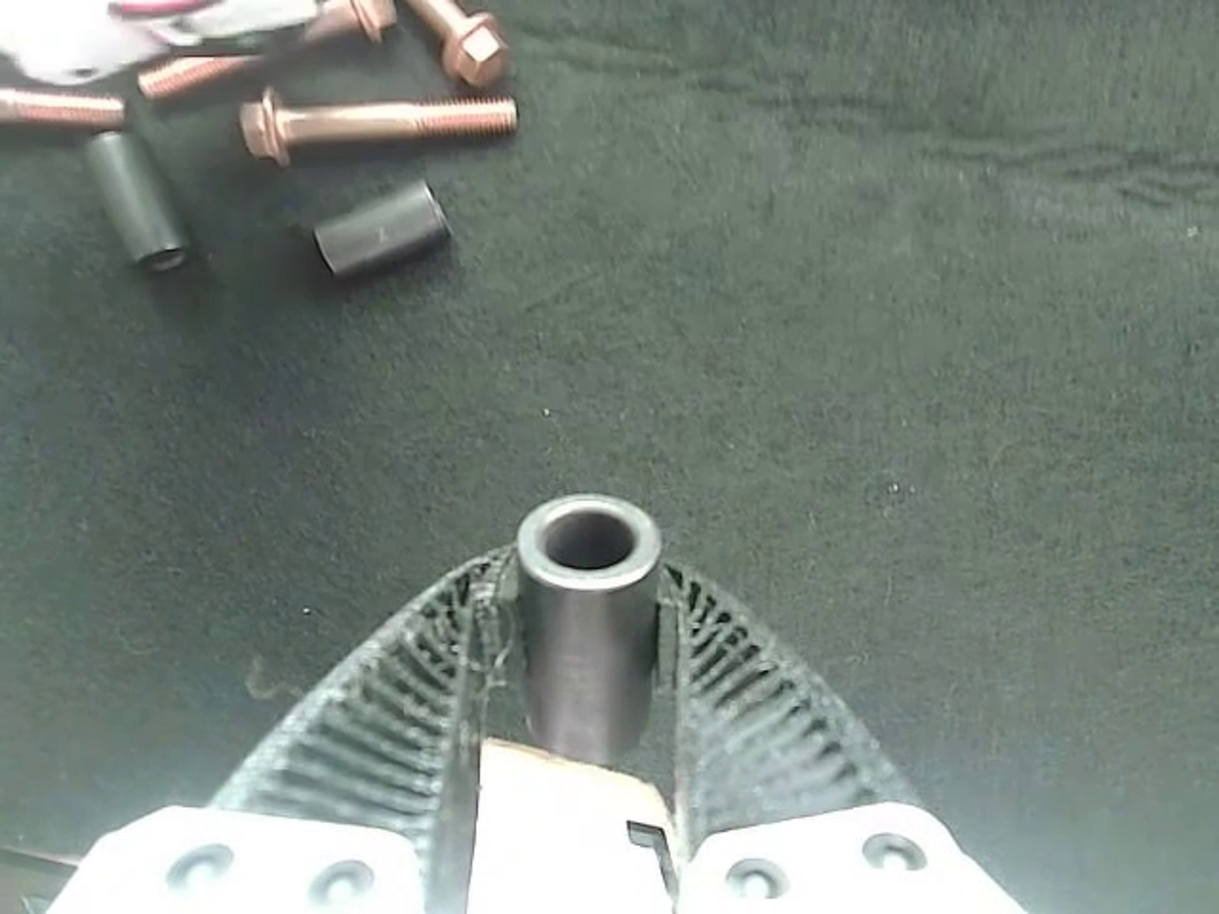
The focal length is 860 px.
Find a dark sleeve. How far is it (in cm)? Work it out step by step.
Pixel: (589, 612)
Edges: (519, 629), (658, 629)
Size in pixels = 658 - 519 = 139 px
Real size ≈ 2.0 cm
Distance = focal length · real size / size in pixels = 860 · 2.0 / 139 = 12.4 cm
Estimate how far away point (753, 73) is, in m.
0.27
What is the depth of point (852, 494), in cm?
26.7
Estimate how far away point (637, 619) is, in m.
0.12
